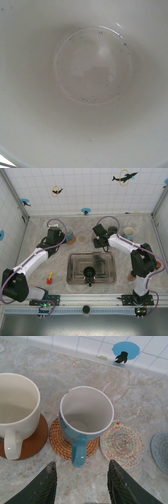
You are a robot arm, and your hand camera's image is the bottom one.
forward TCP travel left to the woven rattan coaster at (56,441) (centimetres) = 15.6
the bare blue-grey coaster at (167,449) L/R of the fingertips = right
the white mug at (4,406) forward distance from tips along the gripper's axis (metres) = 0.146
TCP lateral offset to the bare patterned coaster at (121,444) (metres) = right 0.088
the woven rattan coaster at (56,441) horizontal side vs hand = left
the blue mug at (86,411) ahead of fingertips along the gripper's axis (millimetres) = 172
